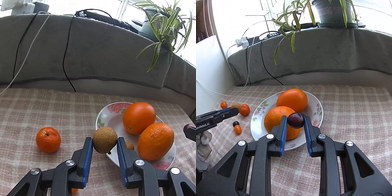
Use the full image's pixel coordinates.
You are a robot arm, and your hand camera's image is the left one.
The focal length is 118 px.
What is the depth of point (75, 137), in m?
0.21
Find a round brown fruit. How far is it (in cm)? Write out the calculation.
Location: (105, 139)
Endpoints: (104, 126), (104, 154)
Size in pixels = 154 - 126 = 28 px
Real size ~ 2.9 cm
Distance = focal length * real size / size in pixels = 118 * 2.9 / 28 = 12.2 cm
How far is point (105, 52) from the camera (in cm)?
29.6
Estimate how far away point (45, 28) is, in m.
0.21
